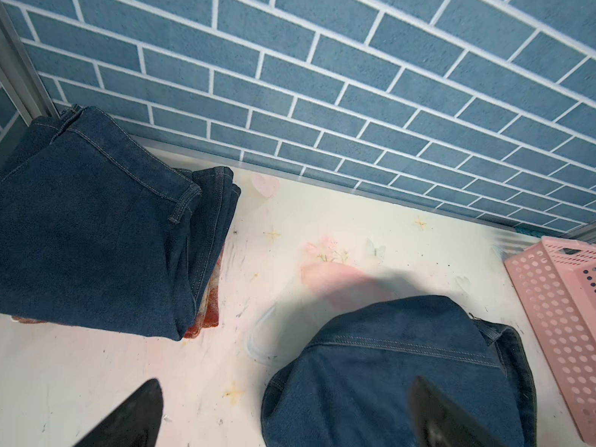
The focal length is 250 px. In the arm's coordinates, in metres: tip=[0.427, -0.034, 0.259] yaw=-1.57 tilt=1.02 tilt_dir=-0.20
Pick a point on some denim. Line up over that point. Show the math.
Denim: at (88, 241)
Spot straight below the gripper: (215, 394)
Offset right in the picture ≈ -0.147 m
Offset up in the picture ≈ 0.123 m
Picture right, in the arm's axes = (cos(yaw), sin(yaw)) = (cos(-1.57), sin(-1.57)) = (0.001, -1.000)
Picture up, in the arm's axes = (-sin(yaw), cos(yaw)) = (1.000, 0.001)
Move = offset right × picture right + offset up × picture up = -0.147 × (0.001, -1.000) + 0.123 × (1.000, 0.001) = (0.123, 0.147) m
New position = tip + move = (0.427, -0.034) + (0.123, 0.147) = (0.550, 0.113) m
Length of the move = √(0.123² + 0.147²) = 0.192 m
Lined up before the move (within 0.02 m)? 0.192 ≥ 0.02, so no
